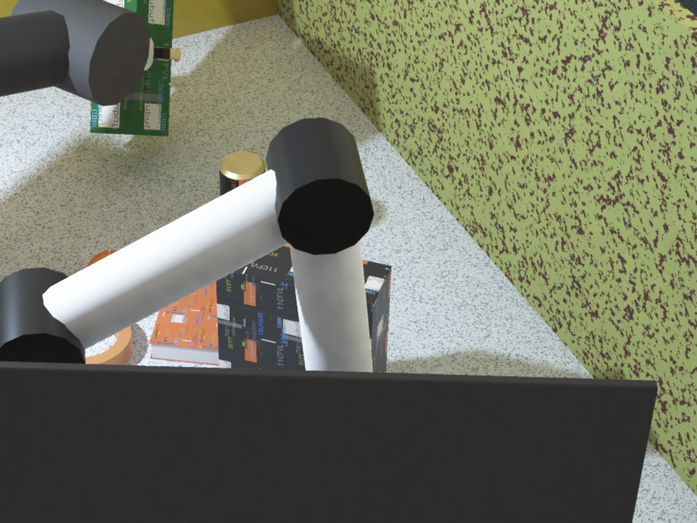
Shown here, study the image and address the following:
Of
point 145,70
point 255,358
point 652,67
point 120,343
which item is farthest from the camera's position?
point 145,70

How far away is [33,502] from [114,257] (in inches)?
8.94

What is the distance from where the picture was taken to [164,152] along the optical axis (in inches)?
85.74

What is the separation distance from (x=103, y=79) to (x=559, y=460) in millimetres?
841

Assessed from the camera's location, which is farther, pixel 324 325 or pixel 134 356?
pixel 134 356

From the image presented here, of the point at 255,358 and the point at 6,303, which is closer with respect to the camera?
the point at 6,303

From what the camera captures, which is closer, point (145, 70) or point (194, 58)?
point (145, 70)

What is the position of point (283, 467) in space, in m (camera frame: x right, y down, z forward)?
(-0.047, 0.149, 1.230)

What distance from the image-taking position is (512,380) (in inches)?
46.22

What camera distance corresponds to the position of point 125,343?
1.86 m

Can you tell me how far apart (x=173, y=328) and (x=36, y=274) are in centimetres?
47.3

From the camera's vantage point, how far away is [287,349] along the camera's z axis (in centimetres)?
171.3

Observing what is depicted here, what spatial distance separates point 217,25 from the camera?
2.41 metres

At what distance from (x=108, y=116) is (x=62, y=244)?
0.585 feet

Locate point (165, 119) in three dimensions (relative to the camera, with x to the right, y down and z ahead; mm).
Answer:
(-231, -178, 2135)

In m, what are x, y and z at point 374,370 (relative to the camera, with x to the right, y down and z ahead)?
(0.026, 0.110, 1.715)

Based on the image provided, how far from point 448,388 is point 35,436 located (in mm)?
298

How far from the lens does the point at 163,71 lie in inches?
83.66

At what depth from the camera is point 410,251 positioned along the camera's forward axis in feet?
6.67

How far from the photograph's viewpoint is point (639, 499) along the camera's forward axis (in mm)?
1734

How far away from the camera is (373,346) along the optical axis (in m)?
1.68

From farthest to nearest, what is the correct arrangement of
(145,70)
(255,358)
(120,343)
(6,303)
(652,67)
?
1. (145,70)
2. (120,343)
3. (255,358)
4. (652,67)
5. (6,303)

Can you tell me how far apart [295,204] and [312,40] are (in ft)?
3.47
